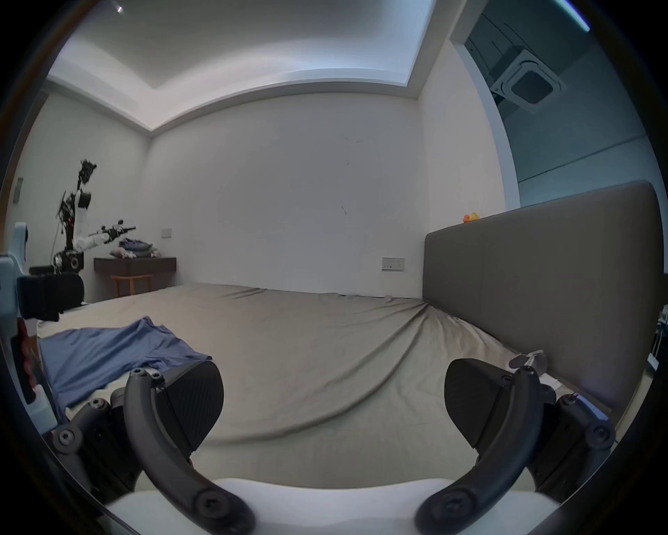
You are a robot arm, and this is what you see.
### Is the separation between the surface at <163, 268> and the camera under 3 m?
Yes.

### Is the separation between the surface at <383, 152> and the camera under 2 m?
Yes.

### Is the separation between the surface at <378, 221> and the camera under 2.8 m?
Yes.

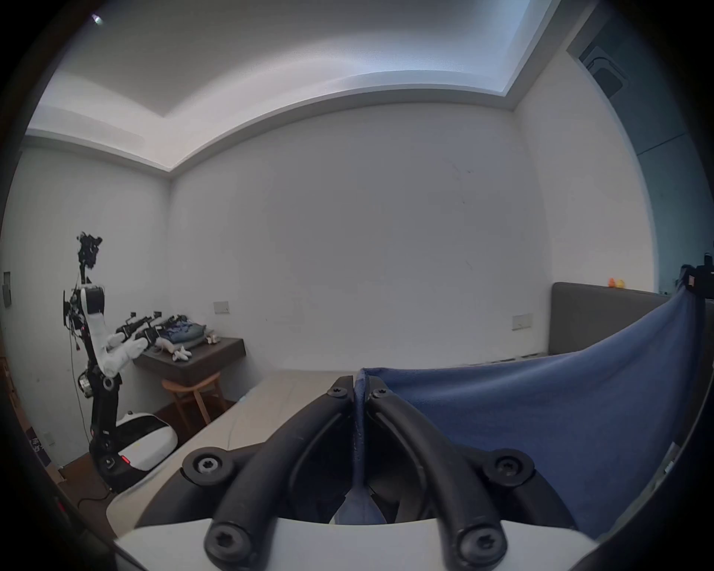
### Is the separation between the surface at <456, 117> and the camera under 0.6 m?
No.

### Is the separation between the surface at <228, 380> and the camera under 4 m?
Yes.

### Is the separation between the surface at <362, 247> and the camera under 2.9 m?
Yes.

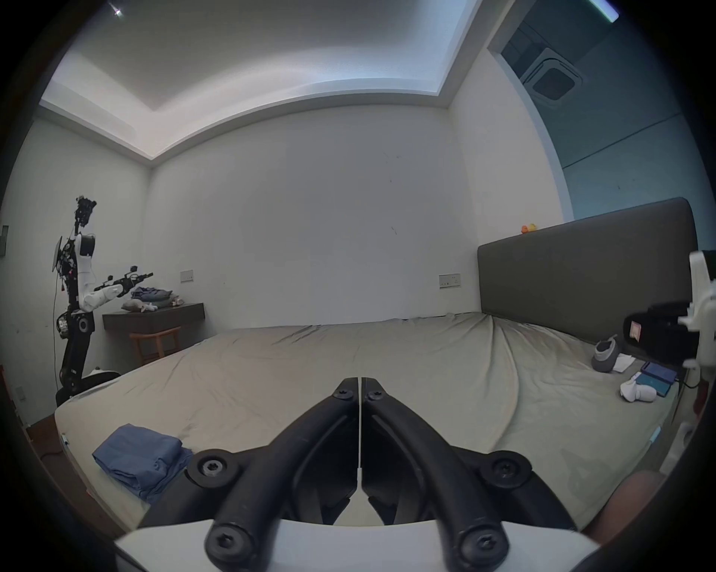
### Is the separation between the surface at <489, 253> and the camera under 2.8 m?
Yes.

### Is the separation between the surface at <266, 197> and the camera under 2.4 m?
Yes.

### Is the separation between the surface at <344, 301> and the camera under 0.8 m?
No.

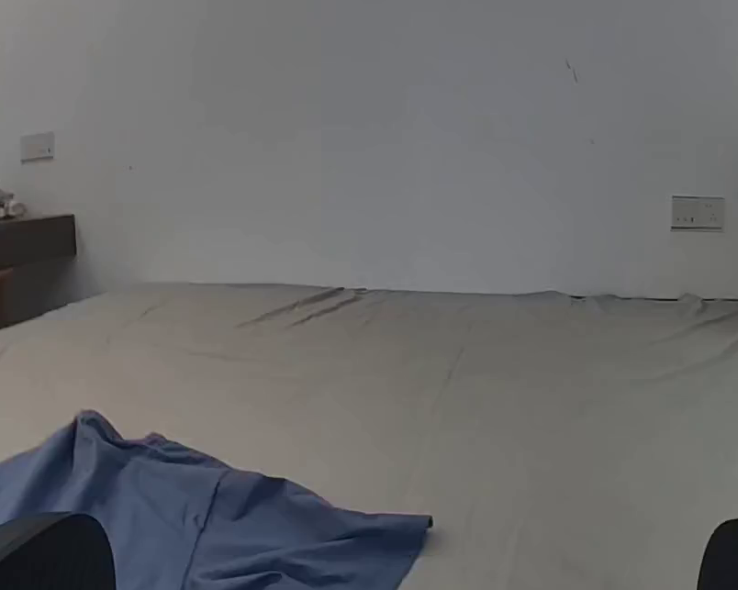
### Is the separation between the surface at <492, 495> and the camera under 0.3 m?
No.

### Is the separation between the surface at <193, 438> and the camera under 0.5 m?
No.

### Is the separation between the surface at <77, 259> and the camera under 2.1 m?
Yes.

